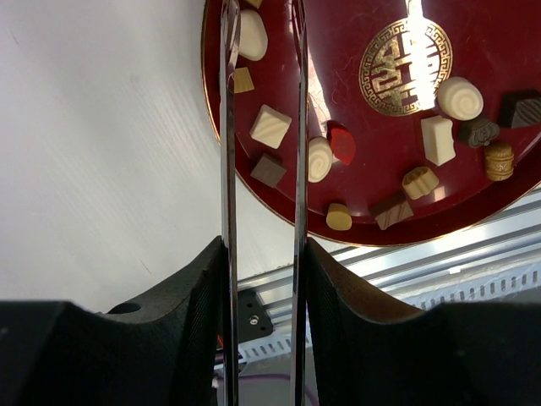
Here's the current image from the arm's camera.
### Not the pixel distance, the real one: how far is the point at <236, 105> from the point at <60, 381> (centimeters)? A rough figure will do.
25 centimeters

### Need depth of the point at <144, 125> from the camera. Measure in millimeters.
272 millimeters

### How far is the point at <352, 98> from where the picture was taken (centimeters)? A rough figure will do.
26 centimeters

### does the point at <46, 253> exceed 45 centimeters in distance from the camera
no

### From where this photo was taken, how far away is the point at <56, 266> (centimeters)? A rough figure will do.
34 centimeters

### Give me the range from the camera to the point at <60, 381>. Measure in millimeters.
34 millimeters

